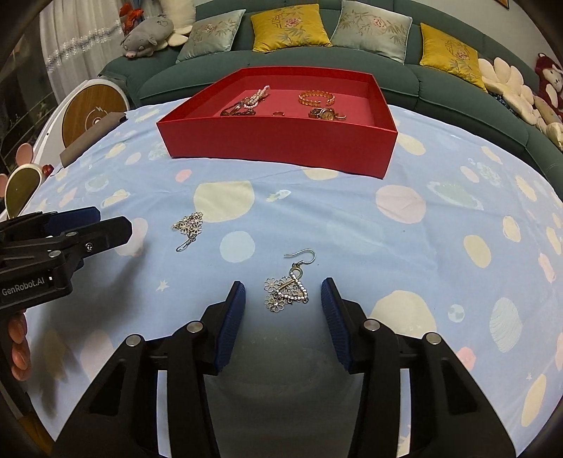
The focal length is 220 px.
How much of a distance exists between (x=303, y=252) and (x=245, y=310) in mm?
52

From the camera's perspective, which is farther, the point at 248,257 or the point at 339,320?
the point at 248,257

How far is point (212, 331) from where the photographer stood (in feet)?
0.234

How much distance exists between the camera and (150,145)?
10.20 inches

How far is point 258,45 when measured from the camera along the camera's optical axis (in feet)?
2.756

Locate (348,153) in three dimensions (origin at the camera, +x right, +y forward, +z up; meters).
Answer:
(0.056, 0.169, 0.063)

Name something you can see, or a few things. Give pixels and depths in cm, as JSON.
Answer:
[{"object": "red tray", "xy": [281, 144], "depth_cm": 18.1}, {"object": "flower earring", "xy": [286, 290], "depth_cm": 12.5}]

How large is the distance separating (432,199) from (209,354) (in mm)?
202

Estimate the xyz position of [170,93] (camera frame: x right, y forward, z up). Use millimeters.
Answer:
(-559, 826, 676)

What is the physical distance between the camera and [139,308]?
0.119m

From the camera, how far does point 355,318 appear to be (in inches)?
3.26

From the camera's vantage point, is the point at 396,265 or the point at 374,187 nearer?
the point at 396,265

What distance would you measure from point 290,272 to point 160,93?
118.6 centimetres

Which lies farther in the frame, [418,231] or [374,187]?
[374,187]

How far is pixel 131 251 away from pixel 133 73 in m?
1.337

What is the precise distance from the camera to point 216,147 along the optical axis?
0.660 ft

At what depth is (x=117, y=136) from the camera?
31.9 centimetres

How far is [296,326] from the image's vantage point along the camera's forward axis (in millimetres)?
111
